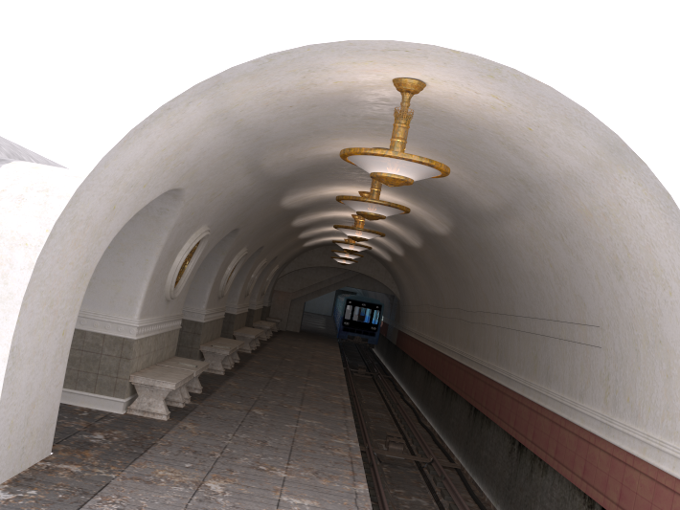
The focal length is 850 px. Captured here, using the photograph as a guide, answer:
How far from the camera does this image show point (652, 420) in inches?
318

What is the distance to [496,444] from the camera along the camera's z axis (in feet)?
48.3

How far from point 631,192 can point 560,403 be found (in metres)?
4.63

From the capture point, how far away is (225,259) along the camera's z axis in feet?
55.3

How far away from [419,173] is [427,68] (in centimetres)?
90

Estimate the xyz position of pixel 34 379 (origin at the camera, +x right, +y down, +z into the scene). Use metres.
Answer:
(-2.62, 1.07, 7.16)

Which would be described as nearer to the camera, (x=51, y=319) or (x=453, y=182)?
(x=51, y=319)

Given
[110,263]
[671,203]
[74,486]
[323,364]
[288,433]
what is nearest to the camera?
[671,203]

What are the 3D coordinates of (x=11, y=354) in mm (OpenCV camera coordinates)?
(-2555, 774, 6500)

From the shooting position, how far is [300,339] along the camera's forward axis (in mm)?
33019

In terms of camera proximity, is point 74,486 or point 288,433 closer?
point 74,486

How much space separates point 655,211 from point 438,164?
5.92 ft

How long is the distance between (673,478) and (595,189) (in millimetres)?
2652

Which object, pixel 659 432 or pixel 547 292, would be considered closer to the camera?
pixel 659 432

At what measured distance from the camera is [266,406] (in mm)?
13721

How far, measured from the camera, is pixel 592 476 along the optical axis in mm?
9452

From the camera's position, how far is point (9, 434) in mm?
6745

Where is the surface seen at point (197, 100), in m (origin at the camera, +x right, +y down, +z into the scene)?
(-1.16, -1.26, 6.97)

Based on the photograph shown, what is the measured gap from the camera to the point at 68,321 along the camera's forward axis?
7.80m

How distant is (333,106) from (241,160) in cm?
181

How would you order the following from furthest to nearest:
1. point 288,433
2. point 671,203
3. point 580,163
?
1. point 288,433
2. point 580,163
3. point 671,203

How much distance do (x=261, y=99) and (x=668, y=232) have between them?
3703mm

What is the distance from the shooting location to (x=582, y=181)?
8.00m
